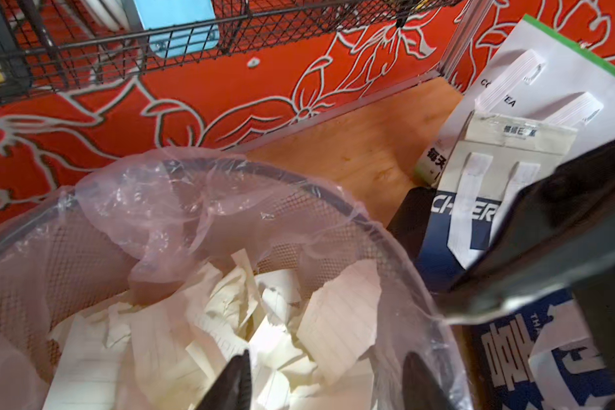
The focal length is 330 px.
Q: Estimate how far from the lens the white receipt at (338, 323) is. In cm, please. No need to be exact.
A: 20 centimeters.
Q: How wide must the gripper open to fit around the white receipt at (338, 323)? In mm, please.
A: Looks like 45 millimeters.
